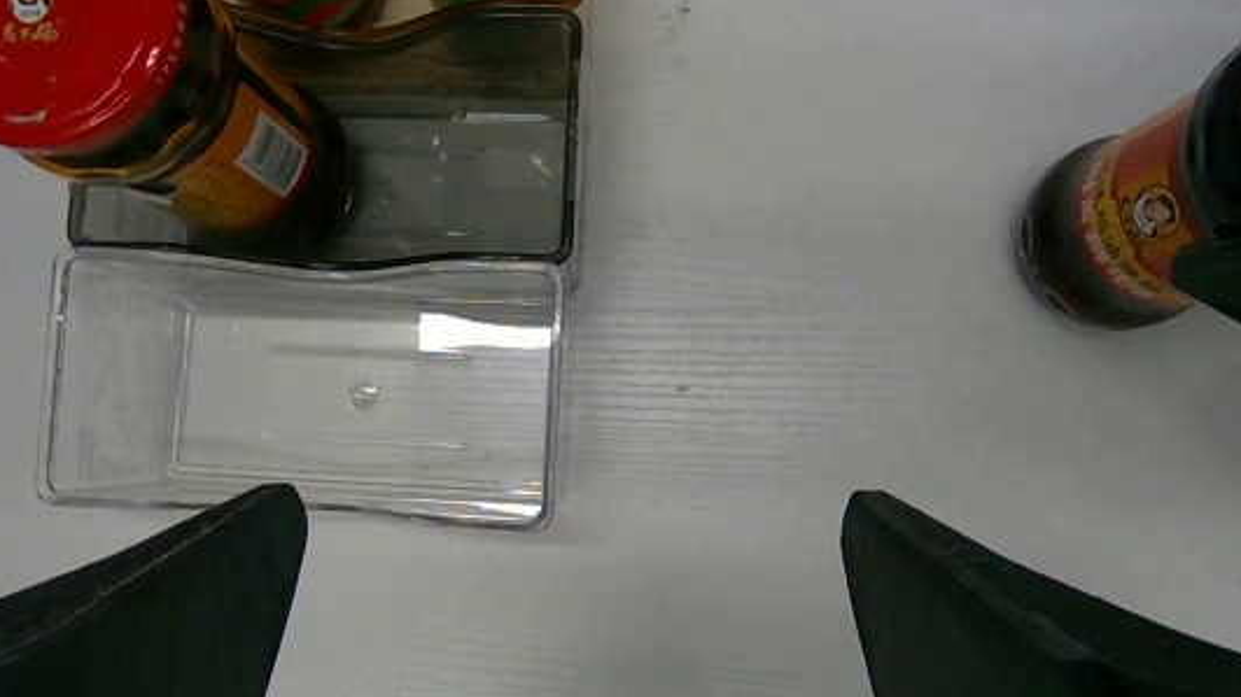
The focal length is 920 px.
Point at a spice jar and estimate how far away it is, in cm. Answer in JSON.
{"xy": [73, 43], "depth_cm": 20.8}
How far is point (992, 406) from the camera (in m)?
0.32
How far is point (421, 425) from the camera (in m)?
0.34
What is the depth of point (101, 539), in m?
0.34
